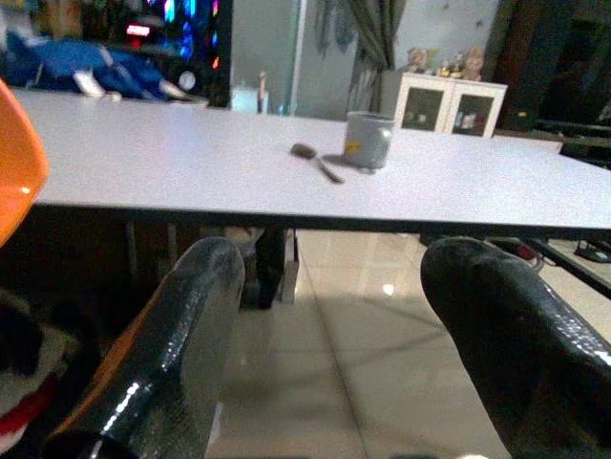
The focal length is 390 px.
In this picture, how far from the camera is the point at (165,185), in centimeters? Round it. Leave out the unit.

44

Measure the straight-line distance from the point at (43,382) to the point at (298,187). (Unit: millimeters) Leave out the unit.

692

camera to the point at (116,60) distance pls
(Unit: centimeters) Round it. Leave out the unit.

105

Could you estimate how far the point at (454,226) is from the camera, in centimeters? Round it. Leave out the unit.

44

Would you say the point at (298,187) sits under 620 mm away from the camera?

yes

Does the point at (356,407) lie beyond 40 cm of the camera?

yes

